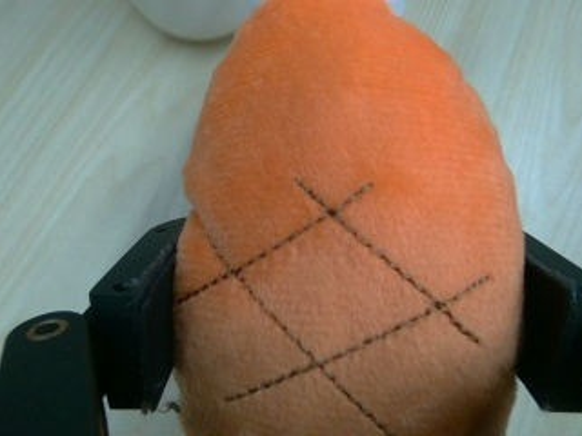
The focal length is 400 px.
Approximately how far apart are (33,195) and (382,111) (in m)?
0.170

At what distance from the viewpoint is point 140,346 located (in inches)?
2.61

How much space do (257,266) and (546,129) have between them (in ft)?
0.596

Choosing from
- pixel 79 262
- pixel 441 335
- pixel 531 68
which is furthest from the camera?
pixel 531 68

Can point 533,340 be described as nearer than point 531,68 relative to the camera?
Yes

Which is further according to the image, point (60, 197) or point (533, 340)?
point (60, 197)

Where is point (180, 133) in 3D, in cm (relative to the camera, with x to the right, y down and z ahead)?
(-5.1, -3.9, 18.4)

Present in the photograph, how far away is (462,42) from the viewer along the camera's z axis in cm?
19.7

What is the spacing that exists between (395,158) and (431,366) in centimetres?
3.4

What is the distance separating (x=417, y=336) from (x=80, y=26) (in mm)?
216

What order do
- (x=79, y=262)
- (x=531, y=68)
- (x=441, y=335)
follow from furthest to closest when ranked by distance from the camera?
(x=531, y=68), (x=79, y=262), (x=441, y=335)

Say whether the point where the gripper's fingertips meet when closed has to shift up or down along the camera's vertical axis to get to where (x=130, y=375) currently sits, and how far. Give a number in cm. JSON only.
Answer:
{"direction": "down", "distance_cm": 2.0}

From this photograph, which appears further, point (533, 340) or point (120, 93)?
point (120, 93)

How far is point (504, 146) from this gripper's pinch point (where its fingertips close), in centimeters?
12.1

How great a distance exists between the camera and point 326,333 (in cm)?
6.4

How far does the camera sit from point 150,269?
0.071 metres

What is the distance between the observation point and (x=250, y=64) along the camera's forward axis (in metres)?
0.073

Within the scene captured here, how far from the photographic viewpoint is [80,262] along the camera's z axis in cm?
16.9

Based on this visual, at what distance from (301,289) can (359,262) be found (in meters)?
0.010

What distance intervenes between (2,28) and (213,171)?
0.197m

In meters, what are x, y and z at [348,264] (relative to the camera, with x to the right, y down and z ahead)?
(0.009, 0.007, 0.063)

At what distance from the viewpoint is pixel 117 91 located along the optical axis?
18.8 centimetres

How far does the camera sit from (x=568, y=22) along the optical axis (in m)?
0.200

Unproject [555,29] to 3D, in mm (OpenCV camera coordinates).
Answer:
(136, -97, 199)

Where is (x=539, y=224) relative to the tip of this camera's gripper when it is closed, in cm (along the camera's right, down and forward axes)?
(10.0, -0.5, 6.1)

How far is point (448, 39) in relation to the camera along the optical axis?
0.647 feet

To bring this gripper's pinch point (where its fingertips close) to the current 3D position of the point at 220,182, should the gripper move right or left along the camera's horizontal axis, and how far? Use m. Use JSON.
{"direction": "left", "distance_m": 0.024}
